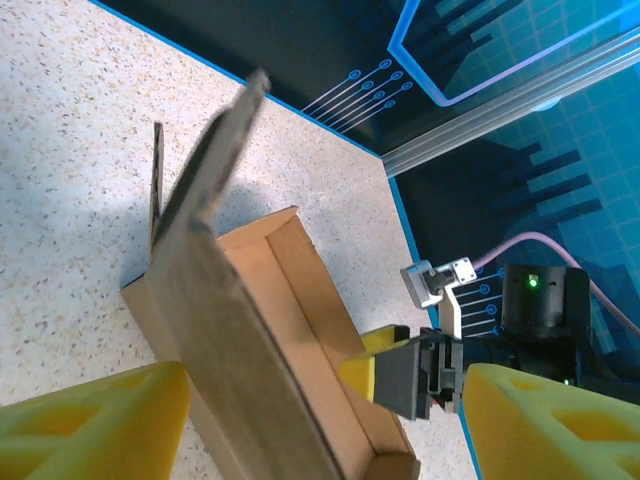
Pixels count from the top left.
The range from the camera to the spot at pixel x=56, y=75 is 10.7 inches.
Between the spot at pixel x=35, y=269 and the spot at pixel x=69, y=42, the one lying at greater depth is the spot at pixel x=69, y=42.
From the viewpoint of this photo, the spot at pixel x=497, y=59 is 22.4 inches away.
